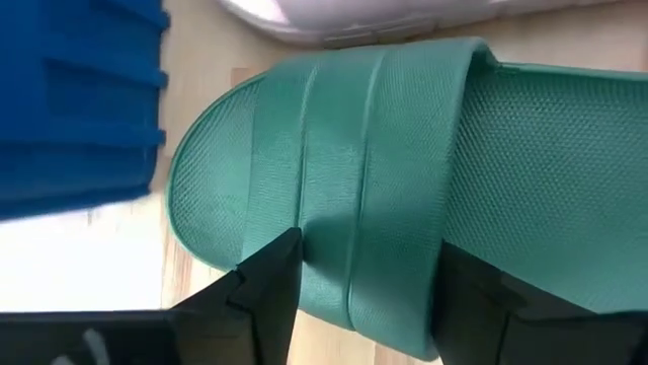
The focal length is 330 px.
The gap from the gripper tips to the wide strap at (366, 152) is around 3.1 cm.
